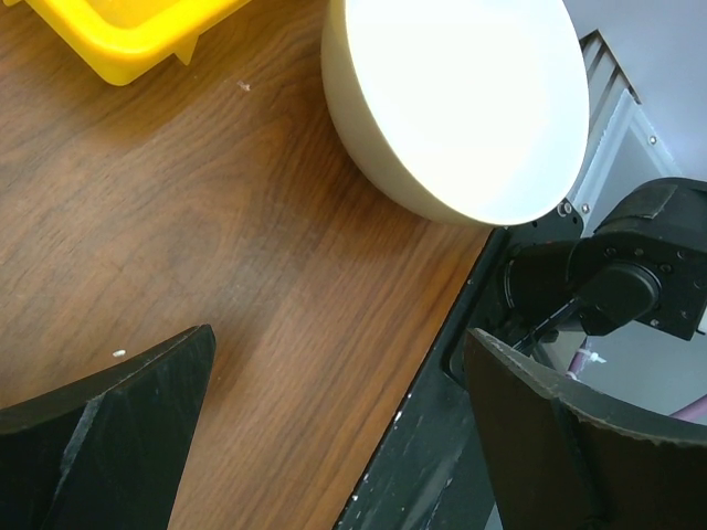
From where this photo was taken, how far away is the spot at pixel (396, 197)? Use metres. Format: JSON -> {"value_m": 0.235}
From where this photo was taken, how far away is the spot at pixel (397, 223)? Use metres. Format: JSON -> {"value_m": 0.304}
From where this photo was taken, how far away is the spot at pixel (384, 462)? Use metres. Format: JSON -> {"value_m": 0.280}
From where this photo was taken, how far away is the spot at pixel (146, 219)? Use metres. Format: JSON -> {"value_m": 0.222}
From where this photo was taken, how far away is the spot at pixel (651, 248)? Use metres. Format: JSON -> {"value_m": 0.226}
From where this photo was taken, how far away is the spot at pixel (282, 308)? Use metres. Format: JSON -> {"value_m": 0.256}
